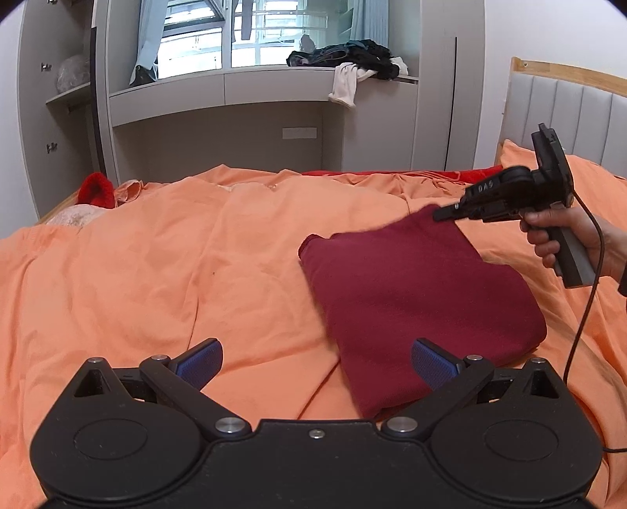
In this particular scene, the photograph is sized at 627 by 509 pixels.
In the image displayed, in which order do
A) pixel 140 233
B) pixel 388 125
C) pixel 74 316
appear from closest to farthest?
pixel 74 316
pixel 140 233
pixel 388 125

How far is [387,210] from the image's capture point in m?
0.574

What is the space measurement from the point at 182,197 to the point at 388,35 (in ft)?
7.018

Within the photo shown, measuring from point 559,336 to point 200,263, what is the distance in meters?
0.501

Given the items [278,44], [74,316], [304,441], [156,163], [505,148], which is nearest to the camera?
[304,441]

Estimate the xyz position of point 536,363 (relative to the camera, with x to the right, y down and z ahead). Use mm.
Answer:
(81, 34, 83)

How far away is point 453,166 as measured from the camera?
188.2cm

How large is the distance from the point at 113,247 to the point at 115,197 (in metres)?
0.687

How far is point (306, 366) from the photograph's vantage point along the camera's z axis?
0.918ft

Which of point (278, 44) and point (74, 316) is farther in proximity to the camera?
point (278, 44)

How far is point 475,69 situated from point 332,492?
231.3 cm

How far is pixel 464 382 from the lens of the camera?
0.083 meters

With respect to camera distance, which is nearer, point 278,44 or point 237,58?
point 237,58

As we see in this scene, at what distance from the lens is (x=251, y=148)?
203.1cm

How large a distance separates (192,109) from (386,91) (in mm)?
1137

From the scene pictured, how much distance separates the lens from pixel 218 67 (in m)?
1.795

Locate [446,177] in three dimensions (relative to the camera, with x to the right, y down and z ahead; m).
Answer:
(0.643, -0.477, 1.317)

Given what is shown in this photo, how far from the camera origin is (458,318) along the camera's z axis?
268 millimetres

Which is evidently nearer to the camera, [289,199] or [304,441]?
[304,441]

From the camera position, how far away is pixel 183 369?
10.7 centimetres

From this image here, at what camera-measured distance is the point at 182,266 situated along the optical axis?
0.414 meters

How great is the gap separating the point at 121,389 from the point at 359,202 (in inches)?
22.22

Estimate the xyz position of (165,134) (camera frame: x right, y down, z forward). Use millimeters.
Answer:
(-1128, -1017, 1778)
